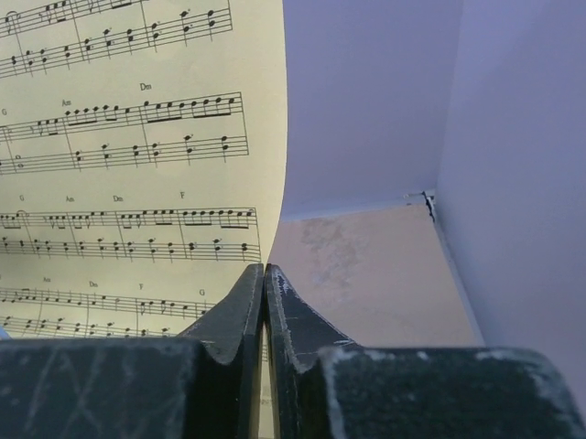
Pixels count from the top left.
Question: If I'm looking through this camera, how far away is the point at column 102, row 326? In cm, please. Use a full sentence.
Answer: The point at column 102, row 326 lies at roughly 19.9 centimetres from the camera.

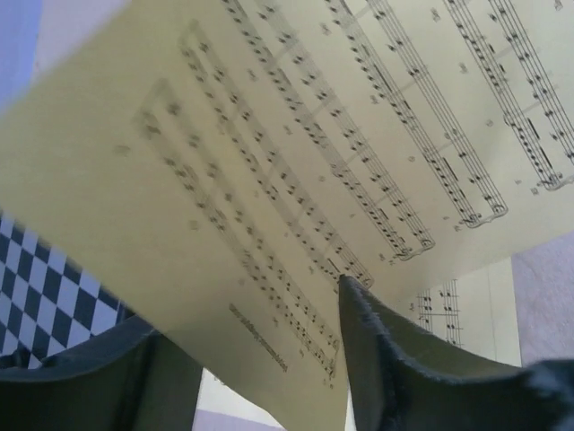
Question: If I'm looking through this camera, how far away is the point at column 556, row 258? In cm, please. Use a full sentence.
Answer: The point at column 556, row 258 lies at roughly 19.4 centimetres from the camera.

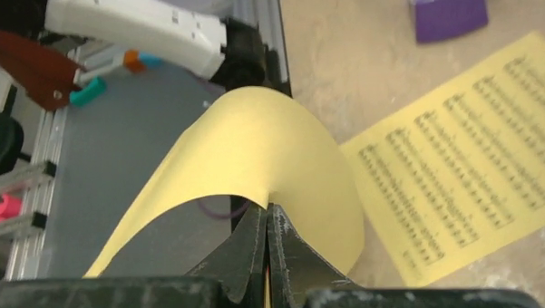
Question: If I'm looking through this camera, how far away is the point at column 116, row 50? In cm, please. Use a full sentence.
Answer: The point at column 116, row 50 lies at roughly 84.9 centimetres from the camera.

